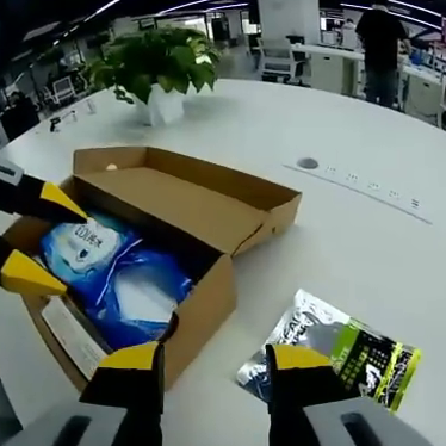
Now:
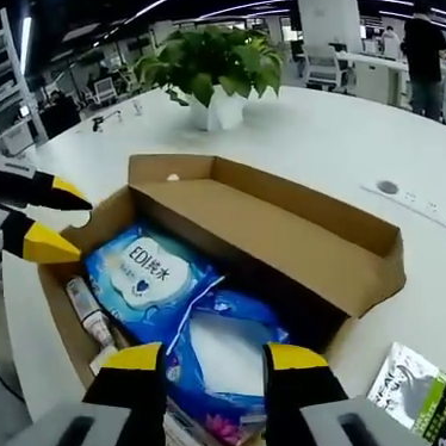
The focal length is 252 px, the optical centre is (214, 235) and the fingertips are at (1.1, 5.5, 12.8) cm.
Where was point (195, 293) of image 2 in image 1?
[119, 252]
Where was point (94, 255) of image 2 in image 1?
[48, 236]
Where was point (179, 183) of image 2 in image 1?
[117, 171]
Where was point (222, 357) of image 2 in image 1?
[133, 295]
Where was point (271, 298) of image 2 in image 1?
[173, 250]
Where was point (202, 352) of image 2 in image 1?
[120, 294]
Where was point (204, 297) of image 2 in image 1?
[125, 254]
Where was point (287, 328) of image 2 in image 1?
[183, 269]
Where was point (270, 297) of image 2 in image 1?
[172, 249]
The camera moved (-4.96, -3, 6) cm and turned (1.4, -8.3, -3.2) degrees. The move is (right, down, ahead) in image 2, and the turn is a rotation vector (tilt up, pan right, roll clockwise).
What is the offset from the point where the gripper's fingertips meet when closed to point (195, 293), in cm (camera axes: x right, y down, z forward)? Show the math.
In image 1: (119, 252)
Lens distortion: small
With the camera's turn undone = (119, 252) rotated by (-1.4, 8.3, 3.2) degrees = (158, 253)
Shift in y = 253 - 293 = -40 px
Pixels from centre = 253 - 235 = 18 px
Depth = (focal length * move down - pixels from centre * move ahead) / shift = (252 * (-3) - 18 * 6) / (-40) = (-756 - 108) / (-40) = -864 / (-40) = 21.6 cm
Right of the camera ~ -1.6 cm
Down from the camera ~ 5.2 cm
From the fingertips = (right, down, depth) - fingertips = (-1.6, 5.2, 21.6) - (1.1, 5.5, 12.8) = (-2.7, -0.3, 8.8) cm
Would the fingertips close on that exact spot? no
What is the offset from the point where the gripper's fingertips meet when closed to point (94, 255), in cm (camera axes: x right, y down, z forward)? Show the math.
In image 1: (48, 236)
Lens distortion: too large to triangulate
Estimated depth ~ 29.9 cm
Right of the camera ~ -15.4 cm
Down from the camera ~ 2.7 cm
From the fingertips = (right, down, depth) - fingertips = (-15.4, 2.7, 29.9) - (1.1, 5.5, 12.8) = (-16.5, -2.8, 17.1) cm
Would the fingertips close on that exact spot? no
